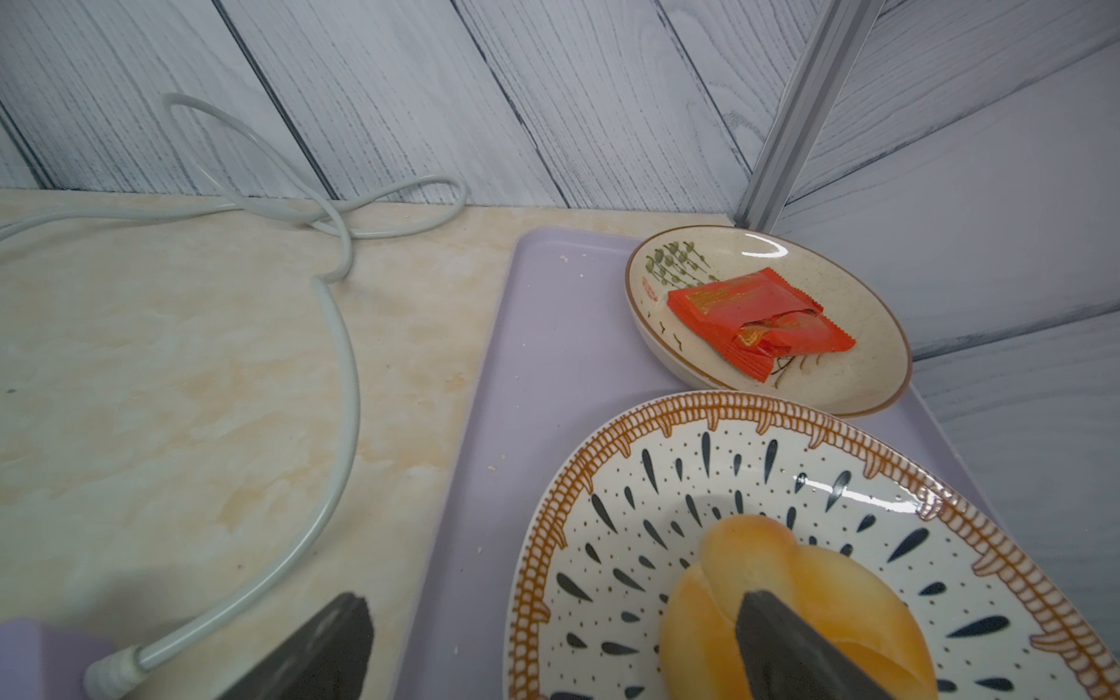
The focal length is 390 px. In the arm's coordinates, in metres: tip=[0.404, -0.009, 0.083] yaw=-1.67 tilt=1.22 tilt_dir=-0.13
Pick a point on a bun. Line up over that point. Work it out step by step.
Bun: pixel (787, 581)
Where the gripper would land: (544, 633)
Offset right in the image ≈ 0.079 m
Offset up in the image ≈ 0.013 m
Image right, in the arm's axes = (cos(yaw), sin(yaw)) = (cos(-1.67), sin(-1.67)) = (-0.099, -0.995)
Image up, in the arm's axes = (-sin(yaw), cos(yaw)) = (0.995, -0.099)
Move = offset right · image right + offset up · image up = 0.079 · (-0.099, -0.995) + 0.013 · (0.995, -0.099) = (0.005, -0.080) m
Goal = tip + move = (0.404, -0.009) + (0.005, -0.080) = (0.409, -0.089) m
Length of the move = √(0.005² + (-0.080)²) = 0.080 m
Lined up to begin with (within 0.02 m)? 0.080 ≥ 0.02, so no
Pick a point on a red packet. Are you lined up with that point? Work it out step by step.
Red packet: pixel (758, 318)
Where the gripper would land: (544, 633)
Offset right in the image ≈ 0.129 m
Offset up in the image ≈ 0.161 m
Image right, in the arm's axes = (cos(yaw), sin(yaw)) = (cos(-1.67), sin(-1.67)) = (-0.099, -0.995)
Image up, in the arm's axes = (-sin(yaw), cos(yaw)) = (0.995, -0.099)
Move = offset right · image right + offset up · image up = 0.129 · (-0.099, -0.995) + 0.161 · (0.995, -0.099) = (0.147, -0.144) m
Goal = tip + move = (0.404, -0.009) + (0.147, -0.144) = (0.551, -0.153) m
Length of the move = √(0.147² + (-0.144)²) = 0.206 m
Lined up (within 0.02 m)? 0.206 ≥ 0.02, so no
